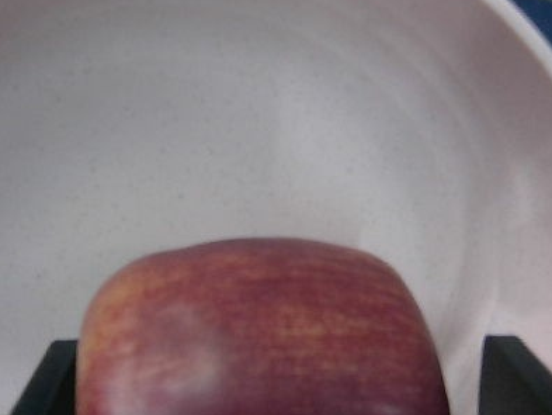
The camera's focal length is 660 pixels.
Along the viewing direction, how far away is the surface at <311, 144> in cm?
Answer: Roughly 15.1 cm from the viewpoint.
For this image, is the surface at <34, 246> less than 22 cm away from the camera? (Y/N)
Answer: Y
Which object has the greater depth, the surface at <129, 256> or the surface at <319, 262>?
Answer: I think the surface at <129, 256>.
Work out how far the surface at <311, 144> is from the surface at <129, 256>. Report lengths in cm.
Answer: 5.4 cm
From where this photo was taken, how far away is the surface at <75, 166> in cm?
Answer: Estimated at 15.2 cm.
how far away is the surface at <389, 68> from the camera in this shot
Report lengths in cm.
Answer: About 13.7 cm.
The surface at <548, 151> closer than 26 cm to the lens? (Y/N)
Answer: Y
